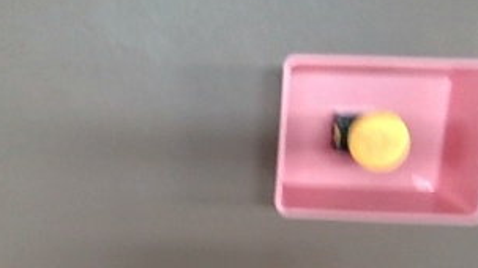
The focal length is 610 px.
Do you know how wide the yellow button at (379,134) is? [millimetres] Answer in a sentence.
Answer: The physical width of the yellow button at (379,134) comes out to 39 millimetres.
